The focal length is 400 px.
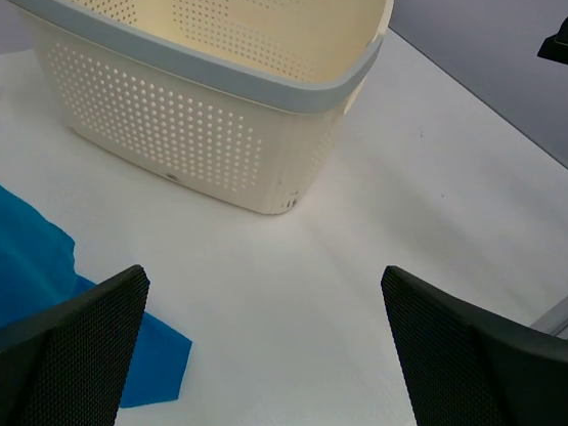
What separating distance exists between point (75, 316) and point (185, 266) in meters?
0.334

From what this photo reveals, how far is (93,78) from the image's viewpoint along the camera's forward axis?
15.80 inches

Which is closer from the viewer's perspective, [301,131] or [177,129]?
[301,131]

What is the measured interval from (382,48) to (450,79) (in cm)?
14.1

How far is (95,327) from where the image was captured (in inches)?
4.08

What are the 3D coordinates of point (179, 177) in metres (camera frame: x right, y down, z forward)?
(-0.124, -0.042, 0.471)

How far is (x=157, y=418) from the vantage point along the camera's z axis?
0.328 metres

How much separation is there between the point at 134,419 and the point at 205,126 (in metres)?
0.272

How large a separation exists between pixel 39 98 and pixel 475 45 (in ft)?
2.506

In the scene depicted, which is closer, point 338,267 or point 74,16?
point 74,16

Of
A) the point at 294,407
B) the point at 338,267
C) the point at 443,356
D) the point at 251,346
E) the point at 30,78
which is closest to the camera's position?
the point at 443,356

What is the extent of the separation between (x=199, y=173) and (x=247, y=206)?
67 mm

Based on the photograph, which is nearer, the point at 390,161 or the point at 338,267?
the point at 338,267

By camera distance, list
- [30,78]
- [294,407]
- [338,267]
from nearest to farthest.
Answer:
[294,407]
[338,267]
[30,78]

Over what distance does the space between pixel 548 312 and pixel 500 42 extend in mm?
517

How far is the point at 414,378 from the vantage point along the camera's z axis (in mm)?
122

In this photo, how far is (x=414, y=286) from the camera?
12.4 centimetres

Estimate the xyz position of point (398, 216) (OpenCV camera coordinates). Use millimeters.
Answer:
(147, 5, 517)

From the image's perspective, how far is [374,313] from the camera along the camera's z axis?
0.425 meters

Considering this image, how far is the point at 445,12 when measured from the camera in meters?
0.811

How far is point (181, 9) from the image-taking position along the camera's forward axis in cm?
59.5

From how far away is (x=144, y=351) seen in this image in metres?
0.347

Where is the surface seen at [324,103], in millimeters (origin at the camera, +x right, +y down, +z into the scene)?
(34, -91, 337)
